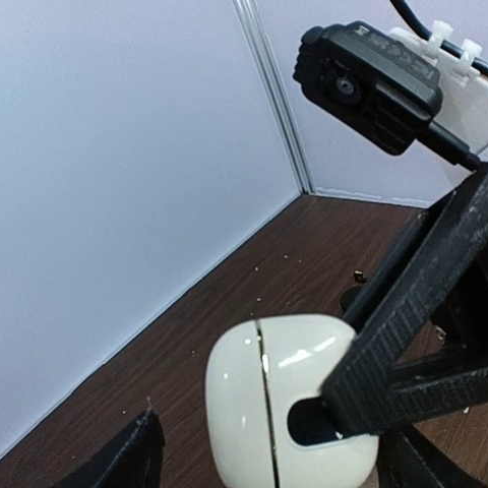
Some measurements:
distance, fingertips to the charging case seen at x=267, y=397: 2.6 centimetres
